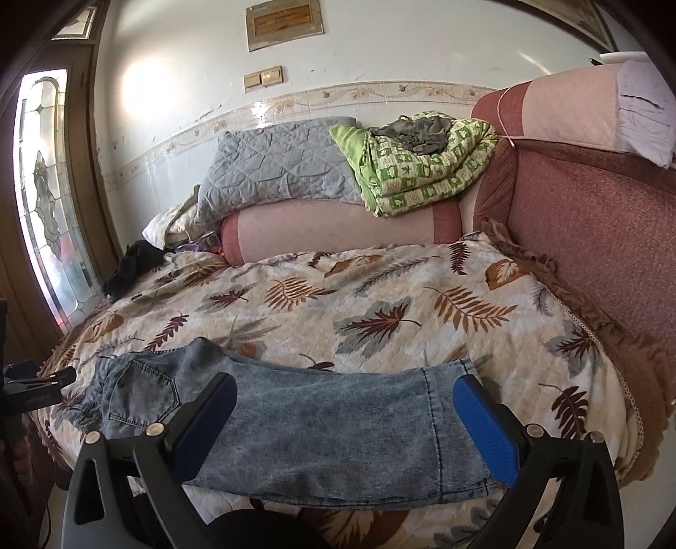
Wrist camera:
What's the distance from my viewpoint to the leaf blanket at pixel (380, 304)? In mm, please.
That's 491 mm.
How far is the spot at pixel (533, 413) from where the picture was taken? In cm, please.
I'd estimate 22.7 cm.
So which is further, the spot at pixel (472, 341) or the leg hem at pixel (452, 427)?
The spot at pixel (472, 341) is farther.
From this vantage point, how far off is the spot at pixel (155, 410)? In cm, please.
That's 27.9 cm.
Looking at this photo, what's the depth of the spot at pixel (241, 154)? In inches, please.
Close to 30.5 in.
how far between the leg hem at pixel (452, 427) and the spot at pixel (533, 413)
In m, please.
Around 0.112 m, point to point.
